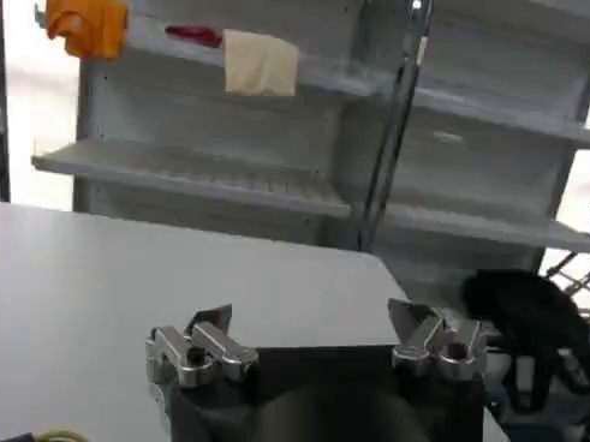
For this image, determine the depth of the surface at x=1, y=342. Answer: 0.32m
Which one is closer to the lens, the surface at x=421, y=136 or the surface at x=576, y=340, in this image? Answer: the surface at x=576, y=340
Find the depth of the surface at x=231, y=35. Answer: 1.05m
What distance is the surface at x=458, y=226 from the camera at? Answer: 1.28m
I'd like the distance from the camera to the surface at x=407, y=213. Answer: 1.29m
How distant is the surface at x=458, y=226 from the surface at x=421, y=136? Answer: 0.43m
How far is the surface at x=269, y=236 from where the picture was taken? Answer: 1.59m
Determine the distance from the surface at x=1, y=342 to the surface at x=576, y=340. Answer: 1.50m
